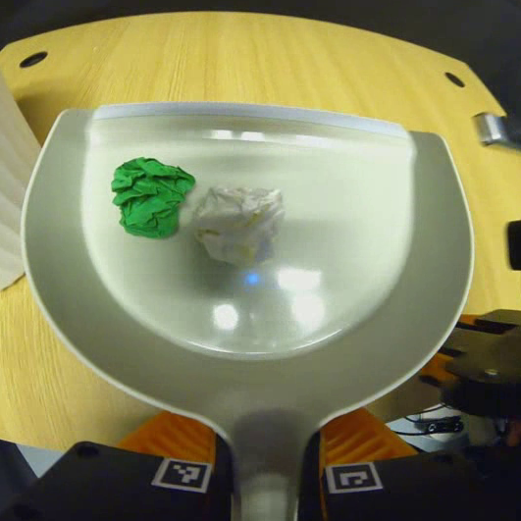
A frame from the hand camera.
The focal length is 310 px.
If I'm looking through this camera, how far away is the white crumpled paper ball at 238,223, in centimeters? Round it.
15
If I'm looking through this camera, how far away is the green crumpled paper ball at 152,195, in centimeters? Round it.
14
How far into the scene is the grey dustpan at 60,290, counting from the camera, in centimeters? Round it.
11
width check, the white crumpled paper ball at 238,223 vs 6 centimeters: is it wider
Nope
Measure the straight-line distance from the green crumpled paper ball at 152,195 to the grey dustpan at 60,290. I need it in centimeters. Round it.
7
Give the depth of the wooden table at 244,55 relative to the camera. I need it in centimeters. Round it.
37
